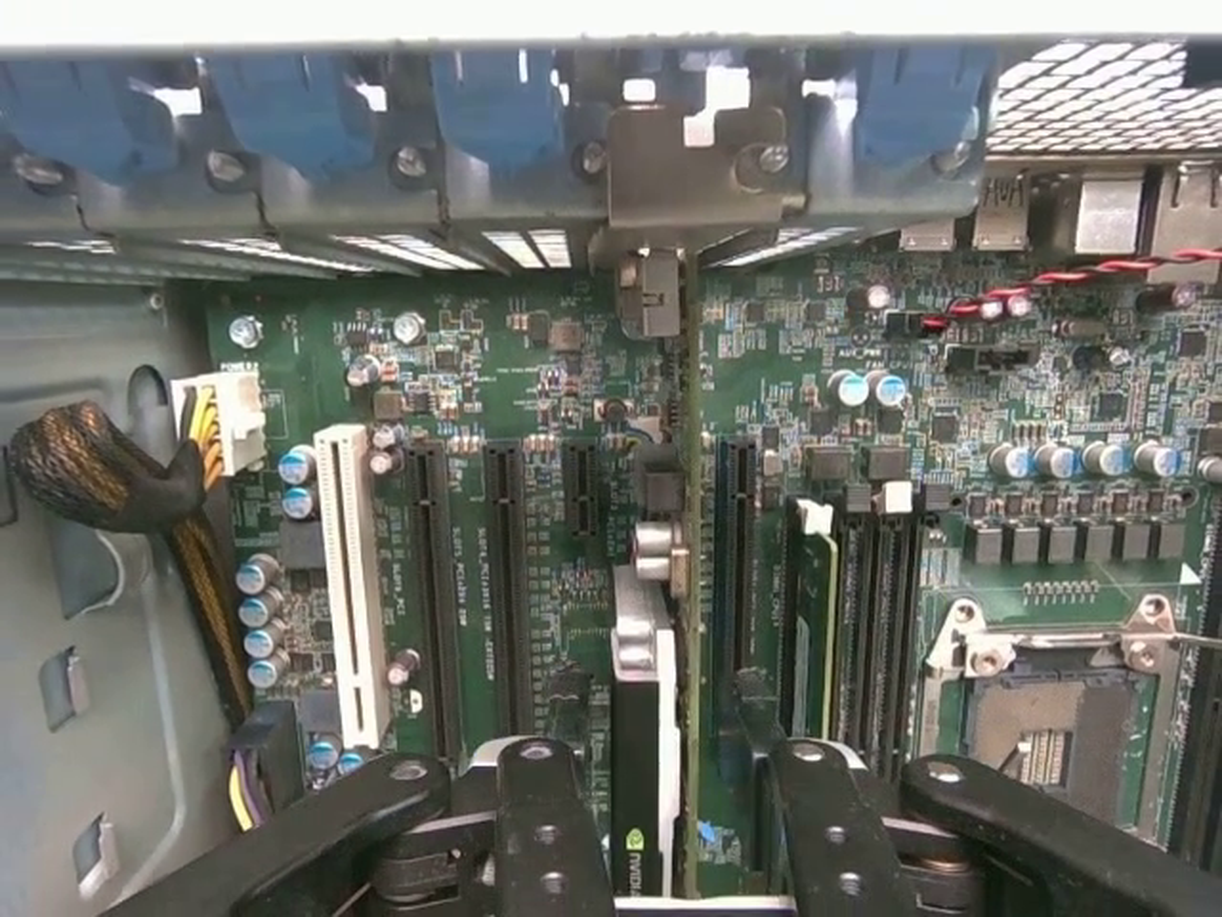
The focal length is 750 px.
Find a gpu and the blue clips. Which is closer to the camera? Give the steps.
Gpu: at (650, 726), depth: about 13.8 cm
Blue clips: at (289, 106), depth: about 7.1 cm
Comparison: 7.1 < 13.8
Closer: blue clips
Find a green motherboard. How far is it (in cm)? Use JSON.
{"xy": [537, 383], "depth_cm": 19.8}
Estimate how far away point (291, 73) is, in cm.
6.9
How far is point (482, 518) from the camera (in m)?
0.205
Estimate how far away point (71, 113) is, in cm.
7.1
